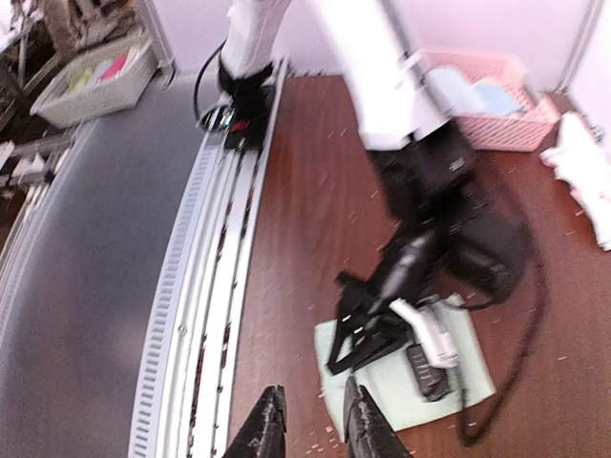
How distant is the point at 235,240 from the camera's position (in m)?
0.439

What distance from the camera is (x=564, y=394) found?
0.279 meters

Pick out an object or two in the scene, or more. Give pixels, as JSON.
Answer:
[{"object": "green towel", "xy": [410, 382]}]

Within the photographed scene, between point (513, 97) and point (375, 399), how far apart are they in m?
0.551

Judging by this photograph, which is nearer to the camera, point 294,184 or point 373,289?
point 373,289

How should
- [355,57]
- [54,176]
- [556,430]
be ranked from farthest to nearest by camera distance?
[54,176], [556,430], [355,57]

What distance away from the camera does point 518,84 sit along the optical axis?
501 millimetres

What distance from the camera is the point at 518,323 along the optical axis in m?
0.338

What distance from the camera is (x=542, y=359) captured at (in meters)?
0.309

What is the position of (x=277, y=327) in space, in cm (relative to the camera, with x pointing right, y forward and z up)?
(-3.9, 37.1, -11.9)

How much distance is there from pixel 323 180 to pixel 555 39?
0.697 m

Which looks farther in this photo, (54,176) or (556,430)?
(54,176)

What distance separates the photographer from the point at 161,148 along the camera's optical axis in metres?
0.558

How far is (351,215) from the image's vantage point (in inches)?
17.50

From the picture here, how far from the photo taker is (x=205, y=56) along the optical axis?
683mm

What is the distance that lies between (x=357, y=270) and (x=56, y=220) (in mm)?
562

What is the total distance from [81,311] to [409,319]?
17.80 inches

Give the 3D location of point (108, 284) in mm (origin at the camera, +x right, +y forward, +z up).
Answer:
(-302, 415, -86)
